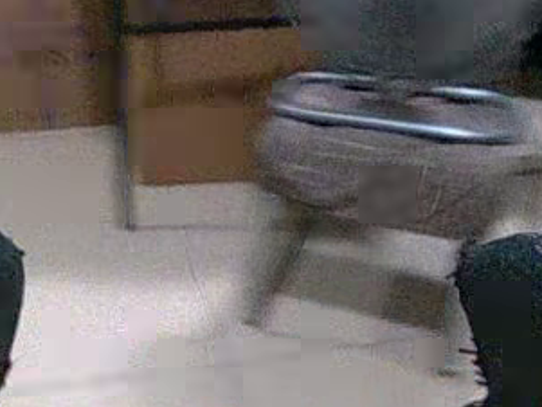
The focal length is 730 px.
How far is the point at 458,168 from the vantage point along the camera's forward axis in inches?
44.89

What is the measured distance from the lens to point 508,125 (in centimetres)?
123.6

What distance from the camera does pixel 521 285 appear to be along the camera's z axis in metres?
0.093

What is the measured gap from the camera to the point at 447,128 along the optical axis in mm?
1197

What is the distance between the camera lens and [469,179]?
113.3 cm

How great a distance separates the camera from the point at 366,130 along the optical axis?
1199 millimetres

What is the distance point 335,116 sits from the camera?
48.21 inches

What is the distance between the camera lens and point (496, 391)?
9.9cm
